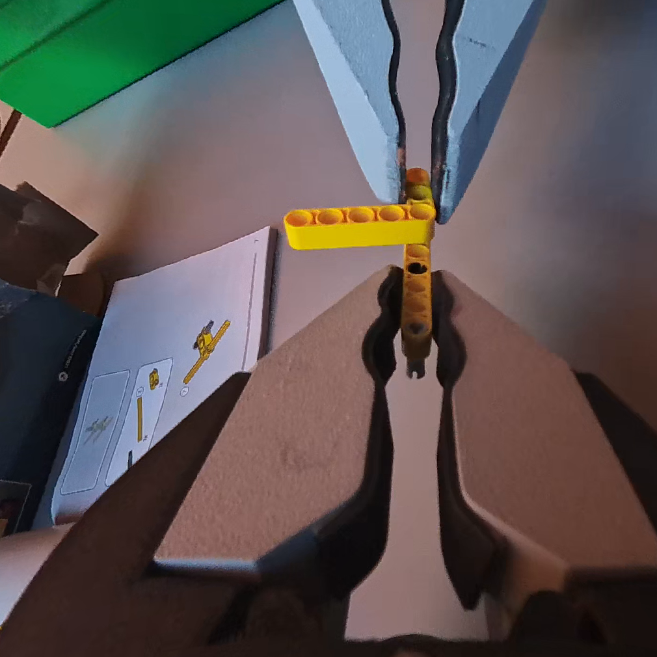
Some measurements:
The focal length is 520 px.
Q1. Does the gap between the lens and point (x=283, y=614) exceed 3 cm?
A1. Yes.

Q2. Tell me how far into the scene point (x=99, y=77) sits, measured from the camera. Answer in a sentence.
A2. I'd say 39.7 cm.

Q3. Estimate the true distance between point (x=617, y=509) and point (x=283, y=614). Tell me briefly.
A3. 4.4 cm

